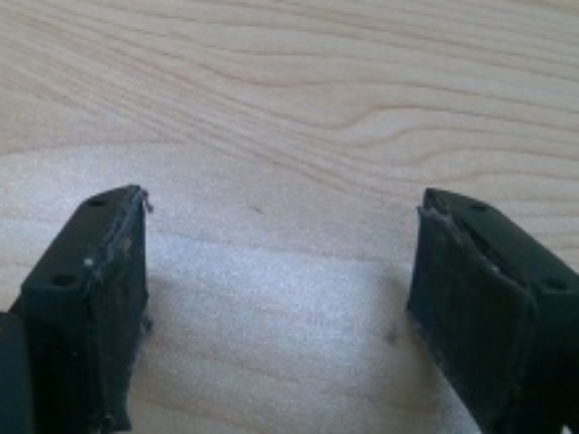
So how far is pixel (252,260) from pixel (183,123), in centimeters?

3.7 cm.

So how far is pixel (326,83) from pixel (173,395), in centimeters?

7.8 cm.

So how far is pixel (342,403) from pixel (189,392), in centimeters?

2.7 cm.

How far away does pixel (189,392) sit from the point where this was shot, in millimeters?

99 mm.

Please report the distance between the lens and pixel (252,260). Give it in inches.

4.4 in.

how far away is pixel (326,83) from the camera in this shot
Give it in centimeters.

13.6 cm.

